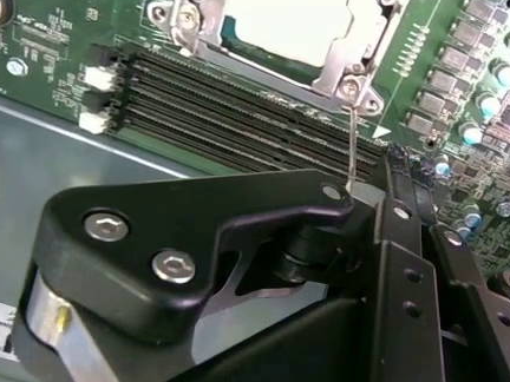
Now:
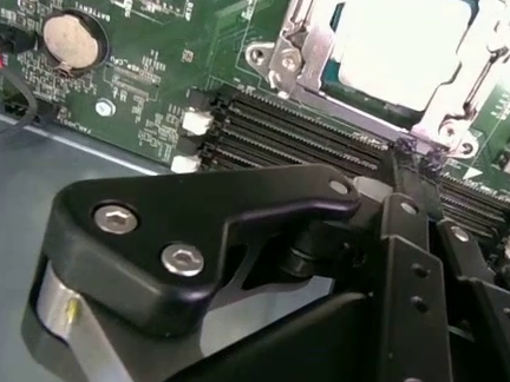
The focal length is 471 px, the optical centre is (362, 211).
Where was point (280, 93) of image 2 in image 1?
[183, 50]
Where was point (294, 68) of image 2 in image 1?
[194, 25]
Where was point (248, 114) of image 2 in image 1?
[157, 73]
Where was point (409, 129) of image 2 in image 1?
[310, 85]
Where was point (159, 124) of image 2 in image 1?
[72, 84]
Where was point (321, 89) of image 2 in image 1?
[223, 45]
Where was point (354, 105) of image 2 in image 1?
[256, 61]
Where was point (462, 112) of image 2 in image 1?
[361, 68]
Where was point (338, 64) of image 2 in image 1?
[234, 19]
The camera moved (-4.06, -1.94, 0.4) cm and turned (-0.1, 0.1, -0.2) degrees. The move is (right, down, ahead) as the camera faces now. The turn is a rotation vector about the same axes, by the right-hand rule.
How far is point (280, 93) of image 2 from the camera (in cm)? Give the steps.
Match in image 1: (183, 50)
Lens distortion: small
Corrected for the turn = (183, 50) rotated by (0.1, -0.1, 0.2) degrees = (183, 48)
Parallax in x = 183 - 280 = -97 px
Pixels from centre = 183 - 362 = -179 px
Depth = (focal length * move right - pixels from centre * move ahead) / parallax = (471 * (-4.06) - (-179) * 0.4) / (-97) = (-1912.26 - (-71.6)) / (-97) = -1840.66 / (-97) = 19.0 cm
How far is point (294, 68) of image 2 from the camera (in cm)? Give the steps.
Match in image 1: (194, 25)
Lens distortion: small
Corrected for the turn = (194, 25) rotated by (0.1, -0.1, 0.2) degrees = (194, 23)
Parallax in x = 194 - 294 = -100 px
Pixels from centre = 194 - 362 = -168 px
Depth = (focal length * move right - pixels from centre * move ahead) / parallax = (471 * (-4.06) - (-168) * 0.4) / (-100) = (-1912.26 - (-67.2)) / (-100) = -1845.06 / (-100) = 18.5 cm
